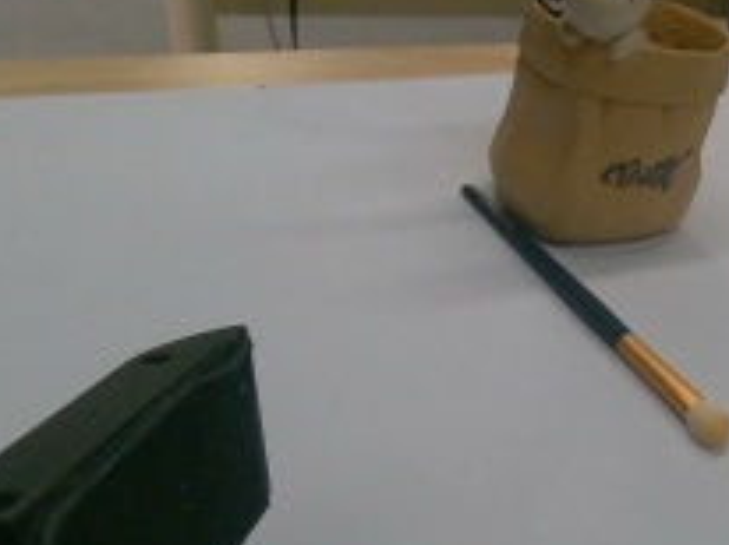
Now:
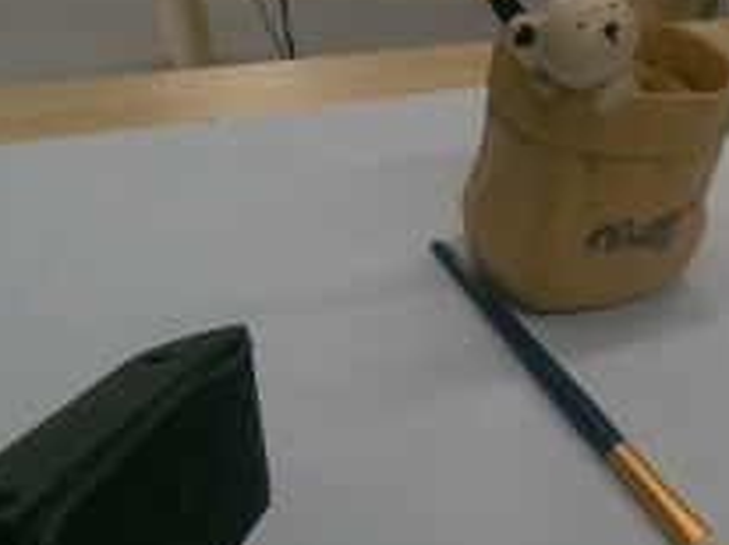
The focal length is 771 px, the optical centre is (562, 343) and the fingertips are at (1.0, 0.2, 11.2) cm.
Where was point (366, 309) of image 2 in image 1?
[403, 234]
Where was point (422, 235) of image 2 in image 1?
[452, 182]
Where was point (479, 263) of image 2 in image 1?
[504, 201]
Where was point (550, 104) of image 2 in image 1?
[575, 53]
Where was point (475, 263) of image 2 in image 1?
[501, 202]
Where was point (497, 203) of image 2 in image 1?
[523, 146]
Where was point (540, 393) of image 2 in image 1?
[558, 300]
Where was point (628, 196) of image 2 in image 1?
[637, 138]
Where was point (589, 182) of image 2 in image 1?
[604, 123]
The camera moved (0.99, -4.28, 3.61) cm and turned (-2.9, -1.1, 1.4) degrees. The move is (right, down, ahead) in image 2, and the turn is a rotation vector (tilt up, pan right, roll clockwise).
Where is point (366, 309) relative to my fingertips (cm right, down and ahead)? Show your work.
In image 1: (403, 234)
Lens distortion: small
Without the rotation = (403, 234) rotated by (2.9, 1.1, -1.4) degrees = (414, 198)
Disparity in y = 198 - 309 = -111 px
Pixels from centre = 198 - 343 = -145 px
Depth = (focal length * move down - pixels from centre * move ahead) / disparity = (771 * (-4.28) - (-145) * 3.61) / (-111) = (-3299.88 - (-523.45)) / (-111) = -2776.43 / (-111) = 25.0 cm
Right of the camera = (x - centre x) * depth / focal length = (366 - 562) * 25.0 / 771 = -6.4 cm
Down from the camera = (y - centre y) * depth / focal length = (309 - 343) * 25.0 / 771 = -1.1 cm
From the fingertips = (right, down, depth) - fingertips = (-6.4, -1.1, 25.0) - (1.0, 0.2, 11.2) = (-7.4, -1.3, 13.8) cm
If I closed now, would that point be between the fingertips? no
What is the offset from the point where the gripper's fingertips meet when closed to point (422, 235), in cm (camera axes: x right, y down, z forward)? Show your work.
In image 1: (452, 182)
Lens distortion: small
Without the rotation = (452, 182) rotated by (2.9, 1.1, -1.4) degrees = (461, 144)
Disparity in y = 144 - 235 = -91 px
Pixels from centre = 144 - 343 = -199 px
Depth = (focal length * move down - pixels from centre * move ahead) / disparity = (771 * (-4.28) - (-199) * 3.61) / (-91) = (-3299.88 - (-718.39)) / (-91) = -2581.49 / (-91) = 28.4 cm
Right of the camera = (x - centre x) * depth / focal length = (422 - 562) * 28.4 / 771 = -5.2 cm
Down from the camera = (y - centre y) * depth / focal length = (235 - 343) * 28.4 / 771 = -4.0 cm
From the fingertips = (right, down, depth) - fingertips = (-5.2, -4.0, 28.4) - (1.0, 0.2, 11.2) = (-6.2, -4.2, 17.2) cm
If I closed now, would that point be between the fingertips? no
